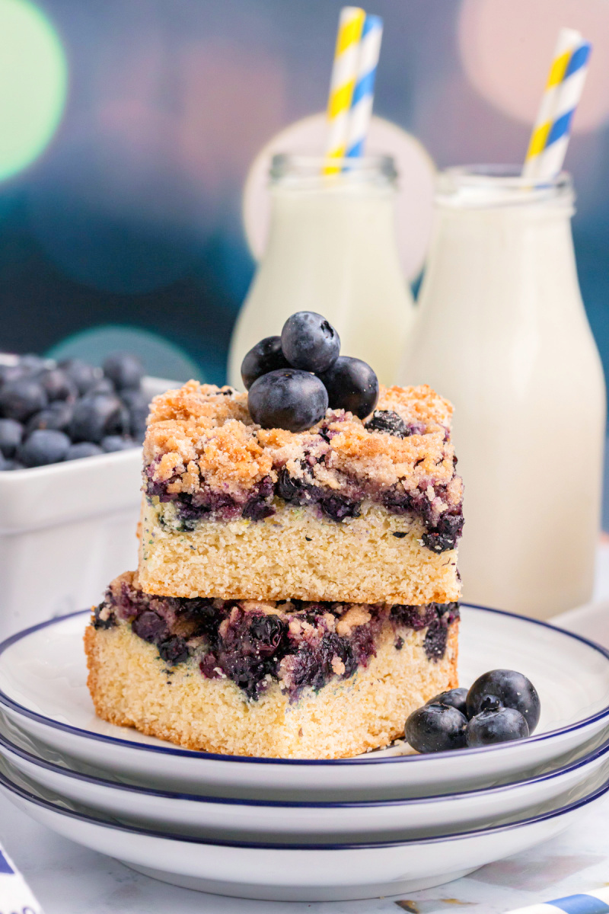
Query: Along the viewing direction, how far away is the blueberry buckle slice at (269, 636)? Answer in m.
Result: about 0.349 m
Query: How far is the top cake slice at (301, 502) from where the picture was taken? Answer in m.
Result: about 0.359 m
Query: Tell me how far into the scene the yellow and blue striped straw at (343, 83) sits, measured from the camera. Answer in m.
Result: about 0.518 m
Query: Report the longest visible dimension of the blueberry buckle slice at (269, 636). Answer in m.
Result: about 0.082 m
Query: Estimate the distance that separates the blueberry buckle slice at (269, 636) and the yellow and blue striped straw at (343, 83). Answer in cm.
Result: about 23.6 cm
